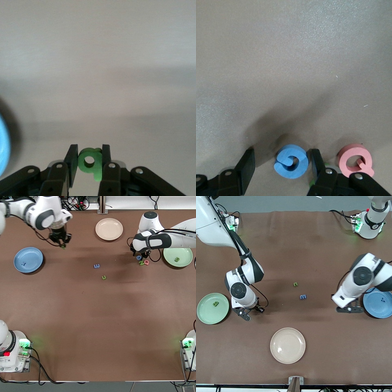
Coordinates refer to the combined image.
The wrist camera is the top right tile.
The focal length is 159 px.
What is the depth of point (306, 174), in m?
0.16
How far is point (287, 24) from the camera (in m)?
0.14
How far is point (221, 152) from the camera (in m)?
0.15
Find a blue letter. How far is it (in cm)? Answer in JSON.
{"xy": [291, 161], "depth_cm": 14.7}
